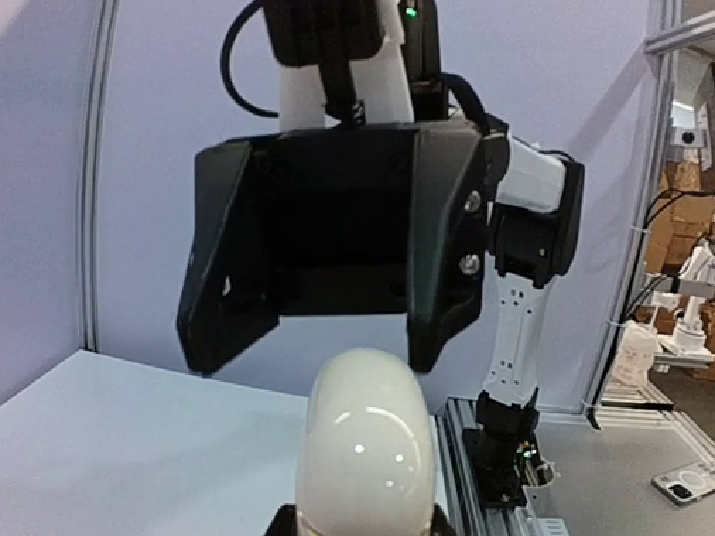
Pixel (700, 408): more than 200 centimetres from the lens or not?
yes
Quick one: depth of pixel (307, 283)?
17.8 centimetres from the camera.
How far does pixel (249, 471) lie from the point of view of this shot?
Maybe 60.5 centimetres.
Along the viewing direction, how far away is pixel (701, 378)?
It's about 310.5 centimetres away.
camera to pixel (72, 265) distance pls
It's roughly 82.4 centimetres from the lens.
What's the distance to pixel (226, 456) from the camera position?
Approximately 63.0 centimetres.
Is the gap between the camera and pixel (50, 74) smaller than 43 centimetres?
no
